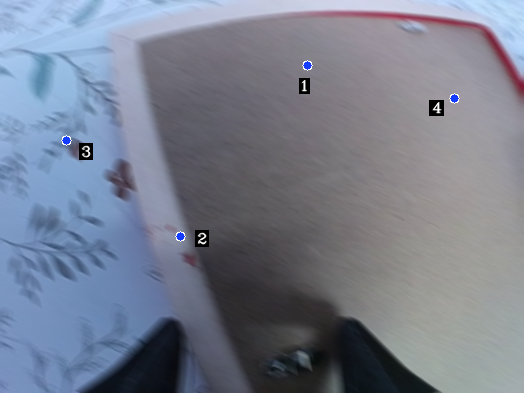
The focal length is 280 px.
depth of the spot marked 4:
140 mm
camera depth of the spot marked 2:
95 mm
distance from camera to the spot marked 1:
121 mm
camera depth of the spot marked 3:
114 mm
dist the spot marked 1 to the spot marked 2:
94 mm
